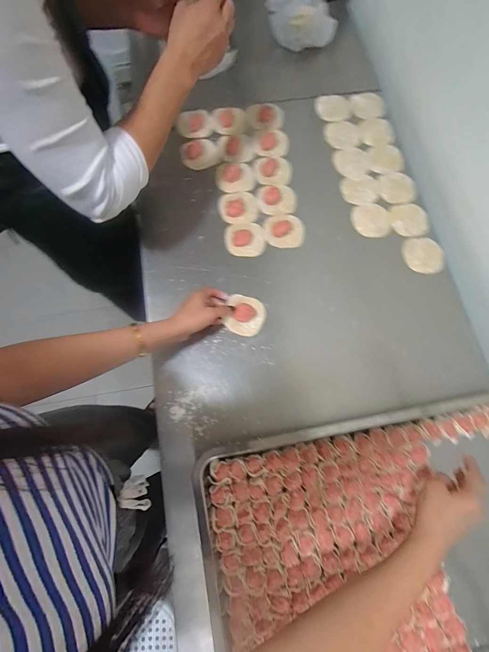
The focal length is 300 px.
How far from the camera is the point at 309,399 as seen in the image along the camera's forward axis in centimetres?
54.6

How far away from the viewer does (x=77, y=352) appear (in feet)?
1.321

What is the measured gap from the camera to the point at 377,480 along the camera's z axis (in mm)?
471

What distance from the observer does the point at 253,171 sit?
656 mm

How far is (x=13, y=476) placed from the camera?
209 millimetres

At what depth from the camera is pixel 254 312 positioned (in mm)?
559

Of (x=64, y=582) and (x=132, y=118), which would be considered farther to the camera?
(x=132, y=118)

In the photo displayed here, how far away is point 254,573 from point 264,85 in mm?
1013

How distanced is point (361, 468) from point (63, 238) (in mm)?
741

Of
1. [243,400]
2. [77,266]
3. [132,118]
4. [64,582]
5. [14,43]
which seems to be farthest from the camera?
[77,266]

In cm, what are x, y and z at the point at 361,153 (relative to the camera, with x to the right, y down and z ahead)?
(26.1, -38.6, 67.9)

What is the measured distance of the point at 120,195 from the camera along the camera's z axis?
16.55 inches

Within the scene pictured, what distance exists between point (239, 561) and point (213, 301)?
1.338 ft

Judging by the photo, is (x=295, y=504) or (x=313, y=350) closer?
(x=295, y=504)

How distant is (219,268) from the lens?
602mm

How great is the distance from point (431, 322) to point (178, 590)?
615 millimetres

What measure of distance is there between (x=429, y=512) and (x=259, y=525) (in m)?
0.229

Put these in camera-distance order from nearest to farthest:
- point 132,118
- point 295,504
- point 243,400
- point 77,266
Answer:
point 132,118, point 295,504, point 243,400, point 77,266

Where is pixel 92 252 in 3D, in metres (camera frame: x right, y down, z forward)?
(-0.364, -0.175, 0.724)

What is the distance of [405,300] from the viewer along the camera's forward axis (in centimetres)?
59.0

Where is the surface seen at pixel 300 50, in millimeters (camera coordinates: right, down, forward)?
(140, -689, 759)

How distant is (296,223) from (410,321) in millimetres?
295

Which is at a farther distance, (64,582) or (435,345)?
(435,345)
